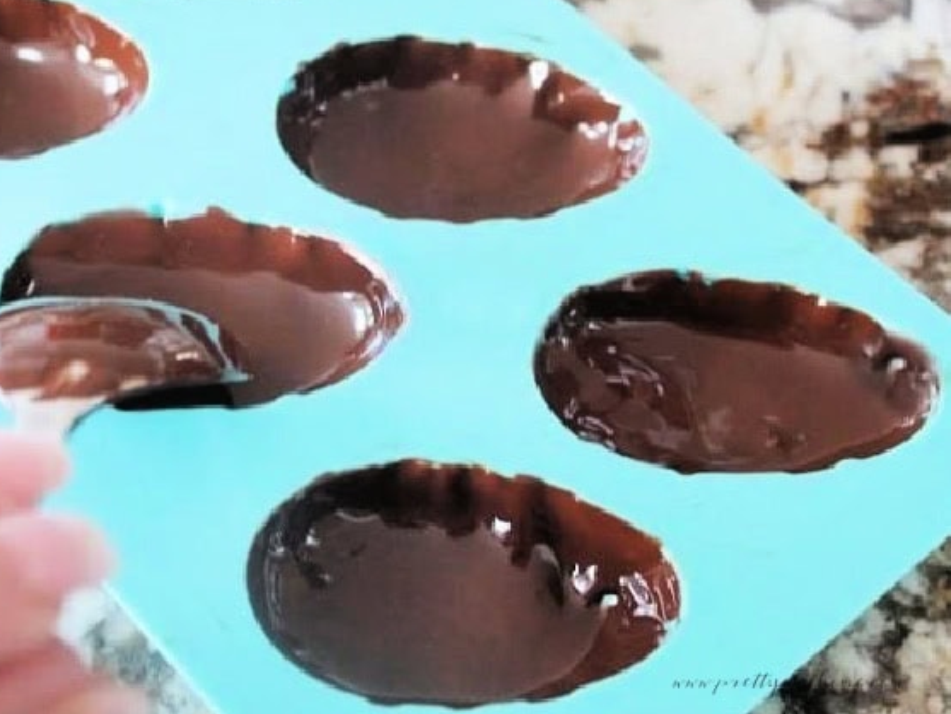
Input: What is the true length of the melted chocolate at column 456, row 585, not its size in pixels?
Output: about 6.7 centimetres
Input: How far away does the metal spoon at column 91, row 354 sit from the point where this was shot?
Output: about 40.5 centimetres
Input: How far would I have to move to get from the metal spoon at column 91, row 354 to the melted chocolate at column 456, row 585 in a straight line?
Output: about 6.8 centimetres
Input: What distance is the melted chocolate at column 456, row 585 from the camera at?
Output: about 41.7 centimetres
